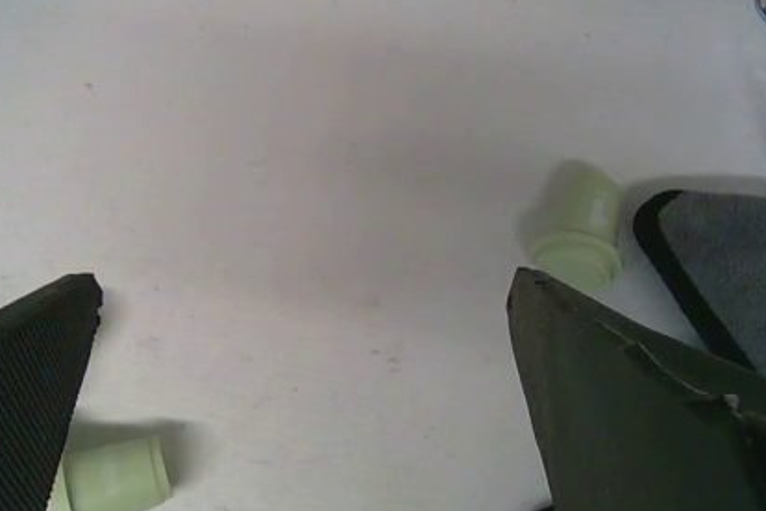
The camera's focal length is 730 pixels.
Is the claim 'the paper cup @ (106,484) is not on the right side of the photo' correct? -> yes
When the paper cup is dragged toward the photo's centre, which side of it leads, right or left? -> right
